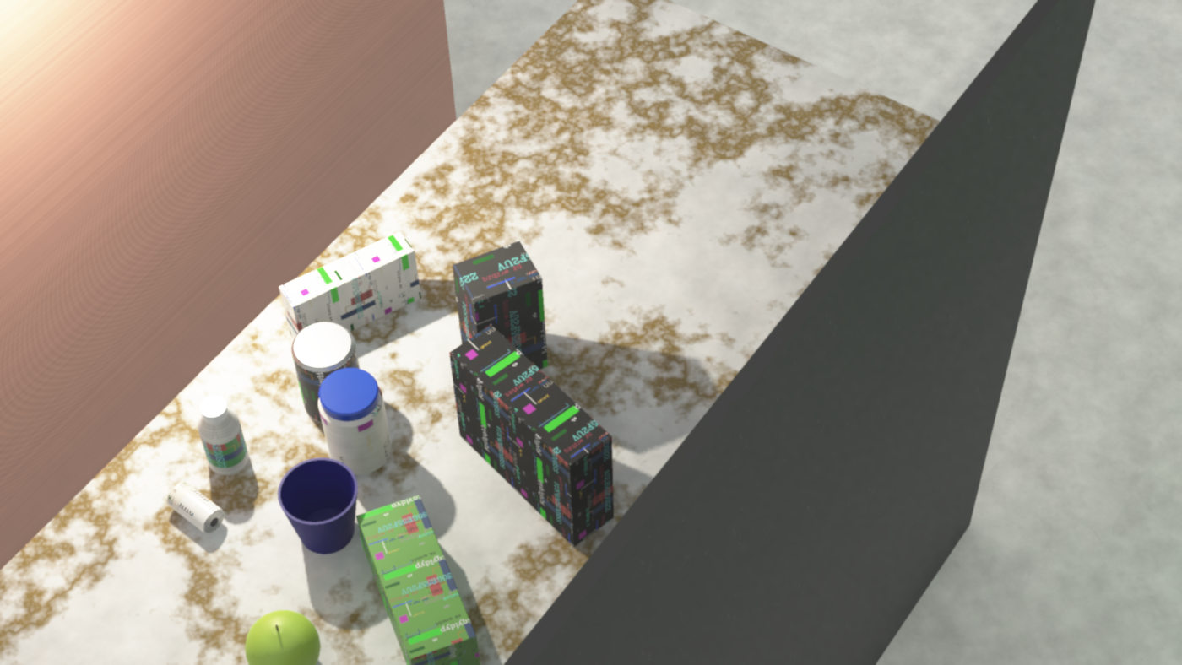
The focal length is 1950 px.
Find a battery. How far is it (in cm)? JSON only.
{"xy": [195, 507], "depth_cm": 222.3}
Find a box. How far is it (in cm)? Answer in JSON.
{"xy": [417, 586], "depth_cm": 211.1}
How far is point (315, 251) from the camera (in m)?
3.139
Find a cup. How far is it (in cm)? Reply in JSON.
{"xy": [320, 503], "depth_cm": 224.4}
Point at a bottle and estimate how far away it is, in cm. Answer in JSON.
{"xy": [222, 436], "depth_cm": 223.2}
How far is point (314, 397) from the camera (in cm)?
229.0
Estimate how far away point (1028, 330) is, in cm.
350.5
